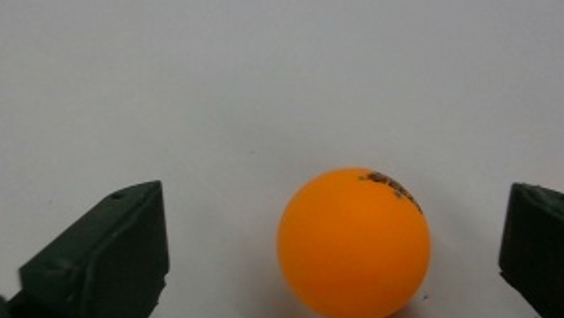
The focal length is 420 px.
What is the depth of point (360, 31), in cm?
18.3
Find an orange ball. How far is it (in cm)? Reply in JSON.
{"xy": [352, 230], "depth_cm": 9.4}
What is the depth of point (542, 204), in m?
0.082
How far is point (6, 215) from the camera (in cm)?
13.5
